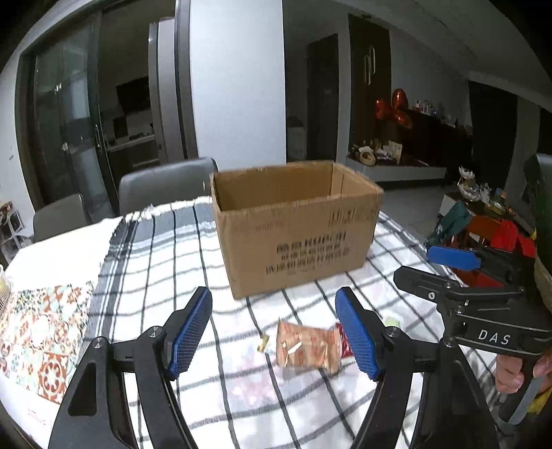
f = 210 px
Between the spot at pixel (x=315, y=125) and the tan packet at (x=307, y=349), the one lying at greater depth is the spot at pixel (x=315, y=125).
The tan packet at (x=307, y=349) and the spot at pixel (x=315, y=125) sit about 11.2 feet from each other.
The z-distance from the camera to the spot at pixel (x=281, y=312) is 1.0 feet.
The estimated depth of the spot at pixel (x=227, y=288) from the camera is 1.1 feet.
